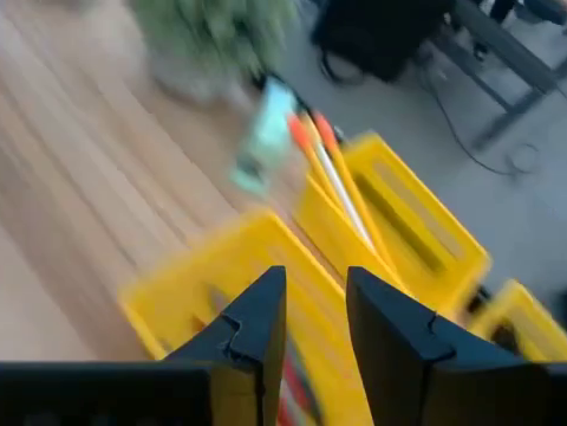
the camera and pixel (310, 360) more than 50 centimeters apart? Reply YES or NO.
NO
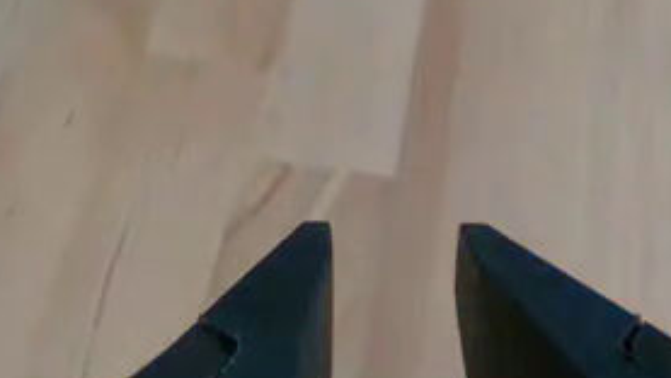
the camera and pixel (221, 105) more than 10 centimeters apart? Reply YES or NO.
YES
